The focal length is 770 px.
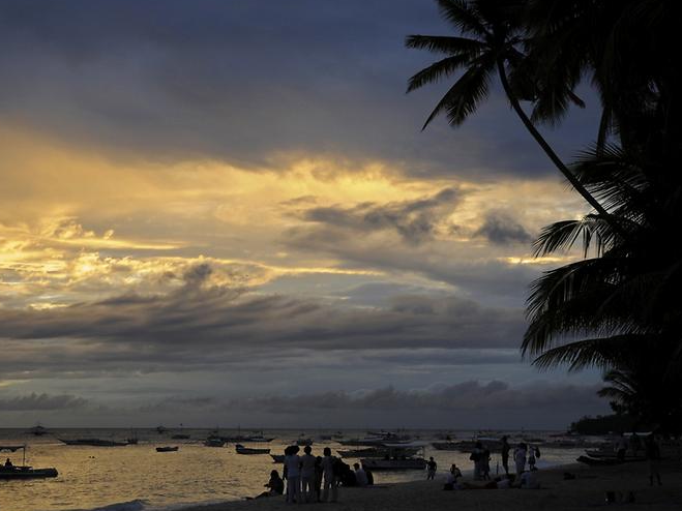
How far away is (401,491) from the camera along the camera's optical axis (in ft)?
88.3

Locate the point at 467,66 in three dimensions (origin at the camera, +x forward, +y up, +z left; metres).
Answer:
(22.07, 5.32, -3.54)

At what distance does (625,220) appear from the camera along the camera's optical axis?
16400 mm

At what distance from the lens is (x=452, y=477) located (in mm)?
28573

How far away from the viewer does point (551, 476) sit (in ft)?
120

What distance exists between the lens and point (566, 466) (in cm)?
5486

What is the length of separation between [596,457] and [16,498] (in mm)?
40190

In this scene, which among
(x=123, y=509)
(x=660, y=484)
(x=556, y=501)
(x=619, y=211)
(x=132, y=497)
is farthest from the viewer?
(x=132, y=497)

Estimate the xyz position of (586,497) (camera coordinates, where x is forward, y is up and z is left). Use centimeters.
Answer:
(2282, -706, -714)

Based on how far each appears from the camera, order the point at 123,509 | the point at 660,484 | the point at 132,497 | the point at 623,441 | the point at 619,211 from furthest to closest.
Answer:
the point at 623,441, the point at 132,497, the point at 123,509, the point at 660,484, the point at 619,211

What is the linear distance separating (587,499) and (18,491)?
3573 cm

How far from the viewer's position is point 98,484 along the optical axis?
170 ft

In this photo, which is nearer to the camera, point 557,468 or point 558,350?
point 558,350

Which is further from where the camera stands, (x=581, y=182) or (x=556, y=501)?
(x=556, y=501)

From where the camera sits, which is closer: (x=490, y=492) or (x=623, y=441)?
(x=490, y=492)

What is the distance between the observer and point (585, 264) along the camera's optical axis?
54.7 ft

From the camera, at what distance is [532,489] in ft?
85.0

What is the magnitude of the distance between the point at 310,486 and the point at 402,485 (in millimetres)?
11036

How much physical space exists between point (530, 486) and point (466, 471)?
3416 centimetres

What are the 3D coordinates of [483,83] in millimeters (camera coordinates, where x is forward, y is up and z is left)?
(21211, 4658, -3849)

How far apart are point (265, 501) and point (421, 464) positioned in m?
35.8

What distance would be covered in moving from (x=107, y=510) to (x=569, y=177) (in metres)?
24.7

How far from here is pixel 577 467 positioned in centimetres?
4898
